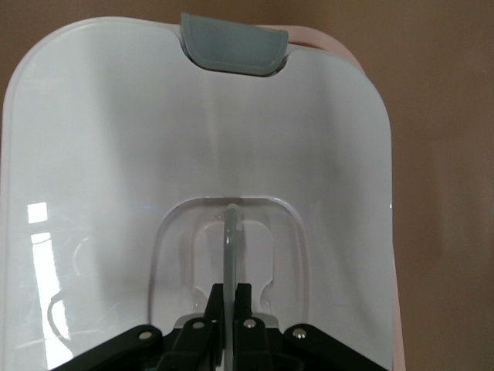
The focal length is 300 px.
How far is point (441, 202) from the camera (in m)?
0.42
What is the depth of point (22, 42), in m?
0.29
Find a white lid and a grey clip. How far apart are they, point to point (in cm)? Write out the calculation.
White lid: at (108, 154), depth ≈ 19.2 cm
Grey clip: at (232, 42), depth ≈ 19.3 cm
Offset in the image plane ≈ 10.8 cm
Depth offset = 19.3 − 19.2 = 0.1 cm
Straight-line distance = √(offset in the image plane² + depth offset²) = √(10.8² + 0.1²) = 10.8 cm
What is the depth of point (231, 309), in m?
0.14
